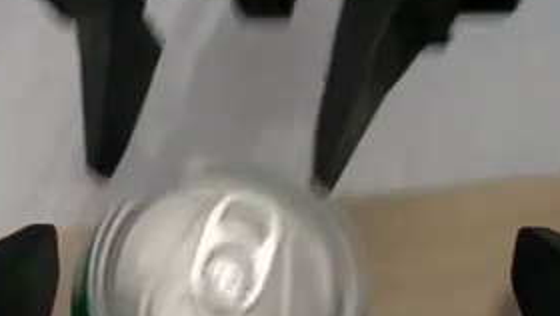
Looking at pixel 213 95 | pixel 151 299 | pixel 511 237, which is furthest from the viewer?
pixel 213 95

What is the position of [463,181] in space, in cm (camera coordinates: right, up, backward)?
(9.0, -1.1, -33.8)

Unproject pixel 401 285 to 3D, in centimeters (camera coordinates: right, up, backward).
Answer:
(4.5, -4.8, -25.4)

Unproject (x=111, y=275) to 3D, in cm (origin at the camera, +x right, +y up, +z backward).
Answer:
(-3.2, -2.2, -12.0)

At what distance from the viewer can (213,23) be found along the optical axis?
1.165 ft

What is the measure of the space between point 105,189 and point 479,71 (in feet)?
0.698

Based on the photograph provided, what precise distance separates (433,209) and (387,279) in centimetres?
3.7

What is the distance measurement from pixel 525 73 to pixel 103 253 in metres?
0.310

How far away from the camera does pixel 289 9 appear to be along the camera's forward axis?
24.6 centimetres

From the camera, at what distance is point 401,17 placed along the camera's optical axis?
190 millimetres

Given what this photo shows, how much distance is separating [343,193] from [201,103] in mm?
85

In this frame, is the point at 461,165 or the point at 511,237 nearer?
the point at 511,237

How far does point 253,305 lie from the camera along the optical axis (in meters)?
0.122

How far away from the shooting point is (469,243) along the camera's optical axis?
0.875 feet

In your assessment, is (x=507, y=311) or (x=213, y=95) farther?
(x=213, y=95)

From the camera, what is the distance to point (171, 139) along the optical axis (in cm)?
32.1

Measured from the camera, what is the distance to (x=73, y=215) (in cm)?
29.3

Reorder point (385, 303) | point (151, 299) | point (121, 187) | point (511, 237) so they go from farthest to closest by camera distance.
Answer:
point (121, 187), point (511, 237), point (385, 303), point (151, 299)

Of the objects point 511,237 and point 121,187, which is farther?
point 121,187

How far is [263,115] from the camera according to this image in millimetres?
335

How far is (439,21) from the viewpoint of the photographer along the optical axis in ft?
0.672

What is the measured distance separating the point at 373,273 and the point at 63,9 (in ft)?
0.497

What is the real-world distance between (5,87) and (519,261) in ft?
0.913
